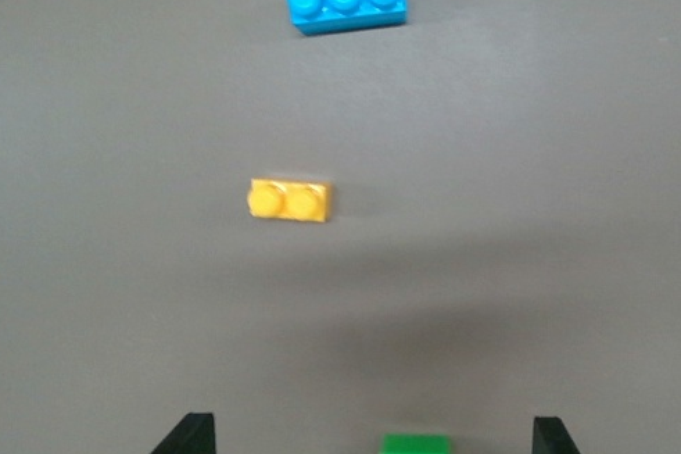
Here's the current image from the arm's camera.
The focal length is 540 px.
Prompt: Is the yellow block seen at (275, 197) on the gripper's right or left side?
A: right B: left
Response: B

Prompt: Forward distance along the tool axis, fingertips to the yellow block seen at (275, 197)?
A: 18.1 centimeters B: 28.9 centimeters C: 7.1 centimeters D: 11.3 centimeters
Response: B

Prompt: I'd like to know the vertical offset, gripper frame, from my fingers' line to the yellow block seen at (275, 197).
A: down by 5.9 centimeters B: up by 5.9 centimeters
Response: B

